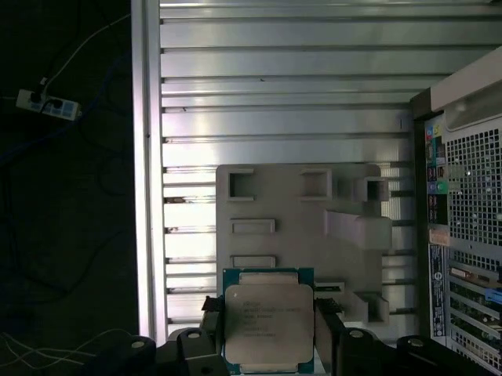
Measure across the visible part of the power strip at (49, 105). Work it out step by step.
Actual size ≈ 24.3 cm
Opposite edges: (17, 97), (80, 113)
Apparent size = √((80 - 17)² + (113 - 97)²) = 65 px
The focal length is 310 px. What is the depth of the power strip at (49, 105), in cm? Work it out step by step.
Depth = focal length · actual size / apparent size = 310 · 24.3 / 65 = 115.9 cm
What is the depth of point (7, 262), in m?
1.191
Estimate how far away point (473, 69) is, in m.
0.294
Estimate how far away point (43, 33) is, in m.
1.221
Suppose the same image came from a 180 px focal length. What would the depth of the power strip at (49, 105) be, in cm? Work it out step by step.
Depth = focal length · actual size / apparent size = 180 · 24.3 / 65 = 67.3 cm
